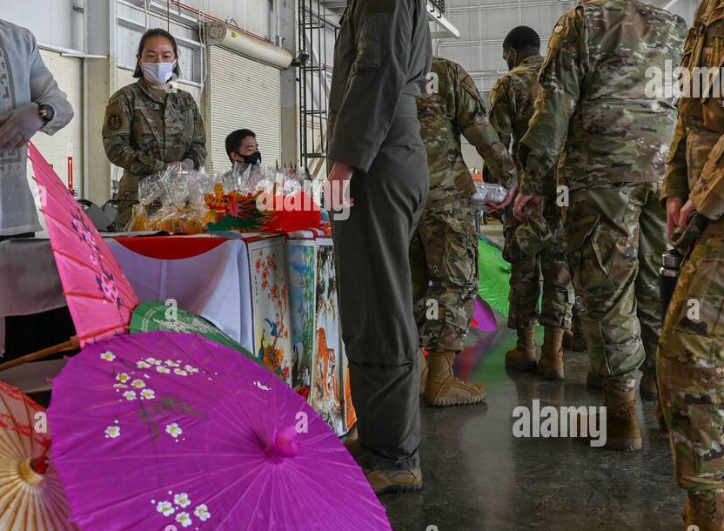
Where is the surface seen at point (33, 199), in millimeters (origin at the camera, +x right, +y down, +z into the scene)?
(-993, -198, 2490)

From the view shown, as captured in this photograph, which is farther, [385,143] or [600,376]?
[600,376]

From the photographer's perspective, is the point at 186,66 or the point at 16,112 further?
the point at 186,66

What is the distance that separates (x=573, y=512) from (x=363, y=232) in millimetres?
1039

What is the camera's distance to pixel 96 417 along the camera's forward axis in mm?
1280

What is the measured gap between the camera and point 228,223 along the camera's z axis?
3129 mm

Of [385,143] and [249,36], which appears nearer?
[385,143]

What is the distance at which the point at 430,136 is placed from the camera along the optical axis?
4.03m

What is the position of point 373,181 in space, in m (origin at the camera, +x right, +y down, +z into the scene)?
(0.03, -0.26, 2.58)

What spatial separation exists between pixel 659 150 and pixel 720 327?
4.29 ft

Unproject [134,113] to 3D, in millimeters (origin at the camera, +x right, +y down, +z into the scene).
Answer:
(-1376, -918, 5005)

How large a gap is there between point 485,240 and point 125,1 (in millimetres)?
7409

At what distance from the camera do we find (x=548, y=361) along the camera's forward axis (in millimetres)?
4564

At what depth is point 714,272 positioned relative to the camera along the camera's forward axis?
2.16 meters

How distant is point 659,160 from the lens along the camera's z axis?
327 centimetres

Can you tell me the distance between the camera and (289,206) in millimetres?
3233

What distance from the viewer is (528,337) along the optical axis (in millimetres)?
4851

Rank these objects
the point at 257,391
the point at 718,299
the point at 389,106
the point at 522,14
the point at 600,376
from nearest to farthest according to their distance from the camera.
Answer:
1. the point at 257,391
2. the point at 718,299
3. the point at 389,106
4. the point at 600,376
5. the point at 522,14

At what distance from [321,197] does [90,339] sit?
79.5 inches

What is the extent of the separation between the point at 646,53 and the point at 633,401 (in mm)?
1348

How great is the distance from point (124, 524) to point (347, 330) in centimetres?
150

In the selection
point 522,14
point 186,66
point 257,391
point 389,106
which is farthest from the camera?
point 522,14

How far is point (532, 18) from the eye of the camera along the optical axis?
79.5ft
